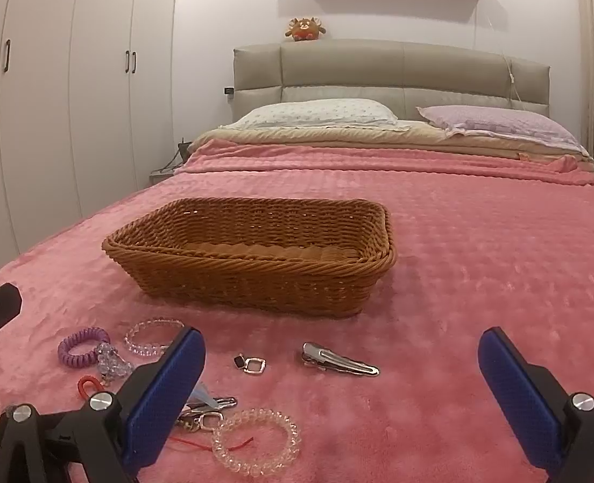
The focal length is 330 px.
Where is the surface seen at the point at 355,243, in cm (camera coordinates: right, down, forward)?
(7.1, 0.2, 40.2)

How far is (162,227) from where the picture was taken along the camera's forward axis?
1.314 ft

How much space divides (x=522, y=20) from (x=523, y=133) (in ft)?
3.799

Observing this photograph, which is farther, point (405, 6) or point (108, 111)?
point (405, 6)

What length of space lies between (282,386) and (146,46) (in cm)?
206.5

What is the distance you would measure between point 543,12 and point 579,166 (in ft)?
4.408

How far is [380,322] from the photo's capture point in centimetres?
27.2

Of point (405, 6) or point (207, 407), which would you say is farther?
point (405, 6)

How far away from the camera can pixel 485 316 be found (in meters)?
0.259

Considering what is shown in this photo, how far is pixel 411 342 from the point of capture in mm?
240

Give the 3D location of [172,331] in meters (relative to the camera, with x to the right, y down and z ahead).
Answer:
(-0.111, 0.078, 0.272)

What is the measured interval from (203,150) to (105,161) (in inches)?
25.85

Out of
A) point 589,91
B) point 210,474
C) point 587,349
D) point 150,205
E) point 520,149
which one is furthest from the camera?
point 589,91

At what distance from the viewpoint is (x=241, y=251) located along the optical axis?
402mm

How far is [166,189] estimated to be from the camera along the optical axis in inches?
33.18

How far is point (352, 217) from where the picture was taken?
1.324 feet

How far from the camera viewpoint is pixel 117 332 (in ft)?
0.884

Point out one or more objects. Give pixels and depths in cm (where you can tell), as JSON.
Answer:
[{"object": "empty brown wicker basket", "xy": [255, 257]}, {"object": "clear coil tie", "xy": [257, 443]}, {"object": "purple coil hair tie", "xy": [83, 345]}, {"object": "blanket", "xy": [535, 267], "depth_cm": 33.0}, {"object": "silver hair clip", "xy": [338, 358], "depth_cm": 22.6}, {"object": "headboard", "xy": [389, 68], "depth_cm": 156.4}]
